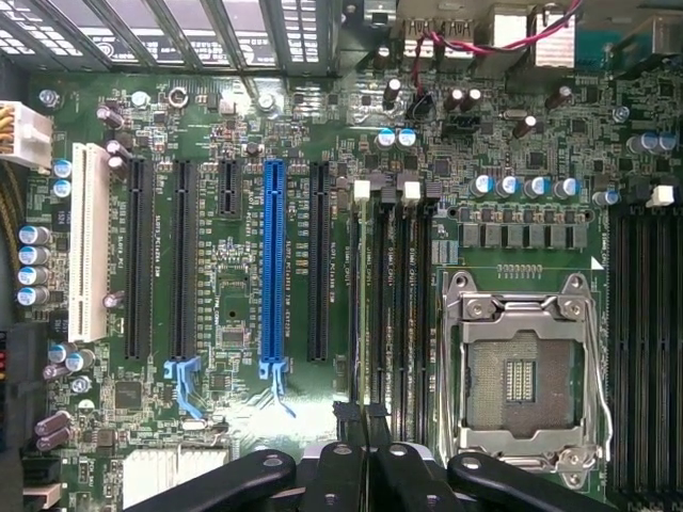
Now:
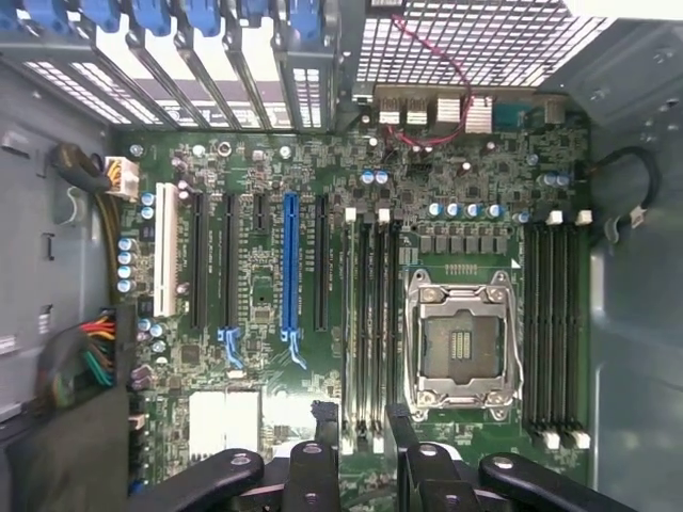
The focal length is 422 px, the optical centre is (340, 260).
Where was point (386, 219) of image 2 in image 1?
[416, 196]
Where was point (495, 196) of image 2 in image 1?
[567, 167]
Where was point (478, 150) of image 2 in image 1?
[543, 101]
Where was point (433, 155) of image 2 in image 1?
[480, 107]
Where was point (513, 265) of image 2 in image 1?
[594, 265]
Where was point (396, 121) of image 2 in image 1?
[429, 53]
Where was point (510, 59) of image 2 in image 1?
out of view
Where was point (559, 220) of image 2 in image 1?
[669, 199]
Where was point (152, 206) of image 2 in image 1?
[68, 178]
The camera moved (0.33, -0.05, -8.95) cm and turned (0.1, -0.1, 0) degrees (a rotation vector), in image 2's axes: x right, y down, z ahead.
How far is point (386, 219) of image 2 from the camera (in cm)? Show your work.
Match in image 1: (416, 196)
Lens distortion: small
Without the rotation = (416, 196) rotated by (-0.1, 0.1, 0) degrees = (417, 197)
Shift in x = 417 - 386 = 31 px
Pixels from centre = 417 - 340 = 77 px
Depth = (focal length * move right - pixels from centre * move ahead) / shift = (422 * 0.33 - 77 * (-8.95)) / 31 = (139.26 - (-689.15)) / 31 = 828.41 / 31 = 26.7 cm
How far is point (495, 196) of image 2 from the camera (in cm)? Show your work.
Match in image 1: (567, 167)
Lens distortion: small
Without the rotation = (567, 167) rotated by (-0.1, 0.1, 0) degrees = (568, 168)
Shift in x = 568 - 495 = 73 px
Pixels from centre = 568 - 340 = 228 px
Depth = (focal length * move right - pixels from centre * move ahead) / shift = (422 * 0.33 - 228 * (-8.95)) / 73 = (139.26 - (-2040.6)) / 73 = 2179.86 / 73 = 29.9 cm
